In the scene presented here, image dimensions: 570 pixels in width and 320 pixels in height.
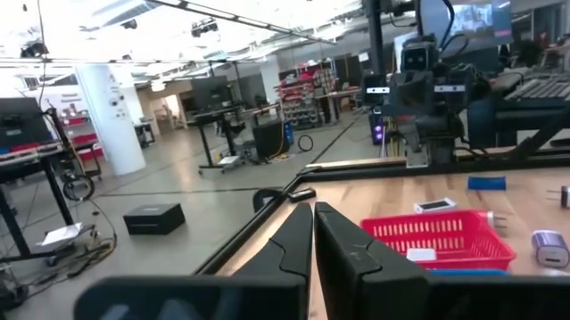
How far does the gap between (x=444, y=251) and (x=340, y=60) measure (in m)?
5.06

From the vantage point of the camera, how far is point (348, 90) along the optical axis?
16.516ft

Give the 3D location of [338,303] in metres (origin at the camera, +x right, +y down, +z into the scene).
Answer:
(0.014, 0.037, 0.075)

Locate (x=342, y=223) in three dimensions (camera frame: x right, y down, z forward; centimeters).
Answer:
(1.7, 1.9, 8.5)

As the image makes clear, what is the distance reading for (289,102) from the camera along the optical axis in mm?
5234

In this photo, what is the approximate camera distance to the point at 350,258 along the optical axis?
6.5cm

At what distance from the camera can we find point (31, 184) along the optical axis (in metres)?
4.56

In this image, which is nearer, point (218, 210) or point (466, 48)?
point (466, 48)

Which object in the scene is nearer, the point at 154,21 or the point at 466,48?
the point at 466,48

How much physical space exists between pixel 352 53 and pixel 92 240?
4634 millimetres

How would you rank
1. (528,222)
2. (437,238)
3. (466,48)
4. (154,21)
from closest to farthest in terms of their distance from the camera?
(437,238), (528,222), (466,48), (154,21)

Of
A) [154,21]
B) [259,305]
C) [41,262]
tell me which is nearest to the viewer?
[259,305]

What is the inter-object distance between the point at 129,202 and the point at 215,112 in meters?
1.66

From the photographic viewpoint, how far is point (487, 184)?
547 millimetres

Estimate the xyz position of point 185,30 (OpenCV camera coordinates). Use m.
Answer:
(-1.720, -2.228, 4.988)

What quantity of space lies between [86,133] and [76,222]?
234.9cm

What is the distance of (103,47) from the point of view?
4.79 meters

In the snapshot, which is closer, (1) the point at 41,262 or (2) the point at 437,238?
(2) the point at 437,238

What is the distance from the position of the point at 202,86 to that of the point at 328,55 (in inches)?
95.31

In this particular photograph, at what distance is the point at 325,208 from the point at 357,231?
0.81 inches

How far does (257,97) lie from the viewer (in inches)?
206.31

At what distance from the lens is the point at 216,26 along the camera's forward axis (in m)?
4.95

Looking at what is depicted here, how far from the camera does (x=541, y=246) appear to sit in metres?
0.34
